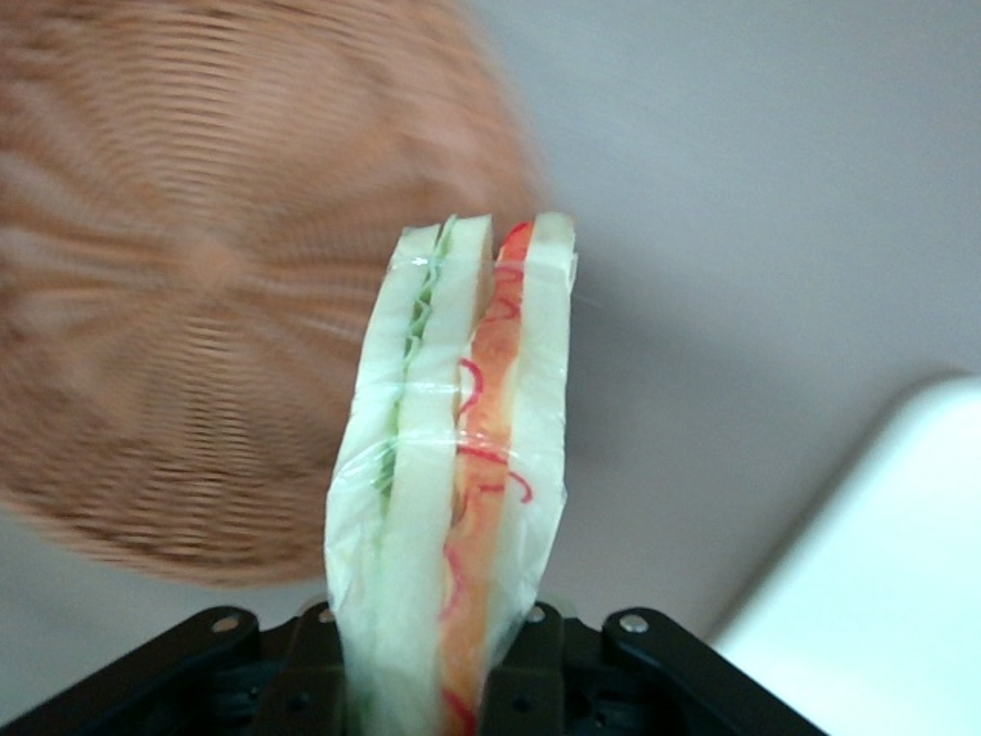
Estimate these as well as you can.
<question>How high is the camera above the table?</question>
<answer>27.3 cm.</answer>
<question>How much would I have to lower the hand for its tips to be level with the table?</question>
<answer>13.6 cm.</answer>
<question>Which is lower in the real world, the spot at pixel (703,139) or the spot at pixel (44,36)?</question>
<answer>The spot at pixel (703,139).</answer>
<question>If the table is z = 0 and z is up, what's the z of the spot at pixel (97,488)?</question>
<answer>4.0 cm.</answer>
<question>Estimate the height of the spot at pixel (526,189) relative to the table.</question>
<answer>5.3 cm.</answer>
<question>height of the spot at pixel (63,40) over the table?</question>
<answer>1.8 cm.</answer>
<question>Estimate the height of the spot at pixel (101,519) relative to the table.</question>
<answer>4.8 cm.</answer>
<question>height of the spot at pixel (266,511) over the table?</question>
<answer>2.7 cm.</answer>
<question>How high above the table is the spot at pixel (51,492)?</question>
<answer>5.0 cm.</answer>
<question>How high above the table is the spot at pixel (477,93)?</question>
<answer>4.4 cm.</answer>
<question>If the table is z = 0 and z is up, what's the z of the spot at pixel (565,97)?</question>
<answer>0.0 cm.</answer>
